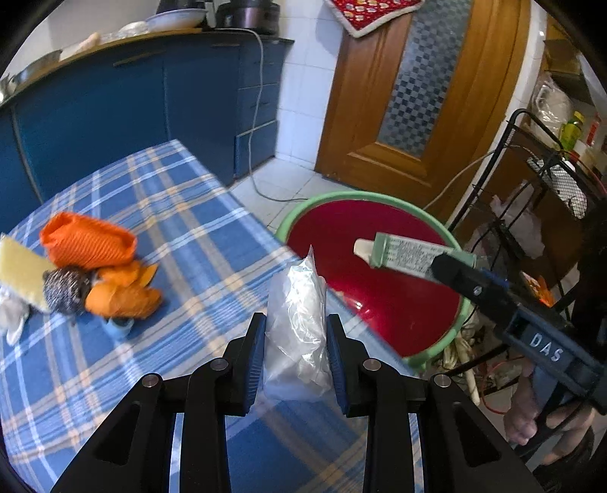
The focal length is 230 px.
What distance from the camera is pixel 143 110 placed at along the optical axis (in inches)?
18.49

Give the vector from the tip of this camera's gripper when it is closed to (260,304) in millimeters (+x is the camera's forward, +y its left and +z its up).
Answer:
(39, 28, 2)

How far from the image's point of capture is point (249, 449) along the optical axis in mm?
105

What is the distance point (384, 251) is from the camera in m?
0.163

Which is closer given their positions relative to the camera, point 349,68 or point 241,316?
point 241,316

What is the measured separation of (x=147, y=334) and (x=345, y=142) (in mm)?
1227

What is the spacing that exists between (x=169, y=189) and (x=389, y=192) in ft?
3.972

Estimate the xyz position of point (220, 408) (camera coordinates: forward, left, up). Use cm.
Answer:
(6.1, 2.5, -4.7)

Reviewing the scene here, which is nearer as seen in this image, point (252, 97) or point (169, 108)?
point (169, 108)

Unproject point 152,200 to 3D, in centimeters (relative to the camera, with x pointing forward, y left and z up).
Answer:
(22.7, 16.9, 6.8)

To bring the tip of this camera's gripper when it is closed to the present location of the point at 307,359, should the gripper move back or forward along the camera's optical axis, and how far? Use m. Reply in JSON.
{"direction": "back", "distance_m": 0.034}

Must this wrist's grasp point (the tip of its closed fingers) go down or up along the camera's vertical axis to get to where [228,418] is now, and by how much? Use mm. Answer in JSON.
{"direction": "down", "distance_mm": 64}

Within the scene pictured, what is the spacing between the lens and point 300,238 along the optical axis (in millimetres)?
302

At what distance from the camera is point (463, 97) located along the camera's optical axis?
0.683m

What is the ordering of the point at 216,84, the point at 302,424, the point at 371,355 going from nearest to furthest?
the point at 302,424
the point at 371,355
the point at 216,84

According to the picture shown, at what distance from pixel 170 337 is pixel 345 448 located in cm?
14.1

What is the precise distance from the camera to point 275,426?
0.118 meters

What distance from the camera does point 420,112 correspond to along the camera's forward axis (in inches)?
33.25

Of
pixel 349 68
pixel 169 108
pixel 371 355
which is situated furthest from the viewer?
pixel 349 68

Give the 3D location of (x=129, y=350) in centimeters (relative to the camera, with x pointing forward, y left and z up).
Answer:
(12.8, 12.3, -6.6)

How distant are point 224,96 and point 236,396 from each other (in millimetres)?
1009

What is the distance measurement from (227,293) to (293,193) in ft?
3.600

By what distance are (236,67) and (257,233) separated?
91.4 centimetres

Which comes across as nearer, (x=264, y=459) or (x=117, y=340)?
(x=264, y=459)

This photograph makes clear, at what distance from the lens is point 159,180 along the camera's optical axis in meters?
0.253

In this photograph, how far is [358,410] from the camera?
2.47 inches

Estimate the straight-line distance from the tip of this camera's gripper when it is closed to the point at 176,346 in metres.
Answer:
0.089
